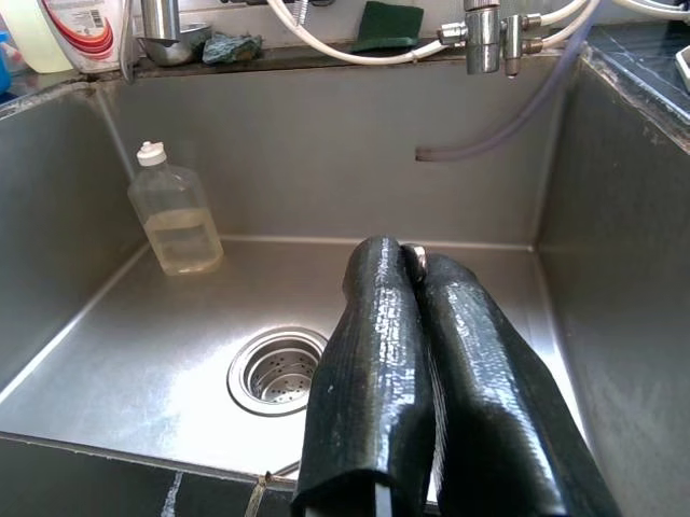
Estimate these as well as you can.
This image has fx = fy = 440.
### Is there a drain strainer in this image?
yes

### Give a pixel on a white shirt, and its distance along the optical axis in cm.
The camera can't see the white shirt from here.

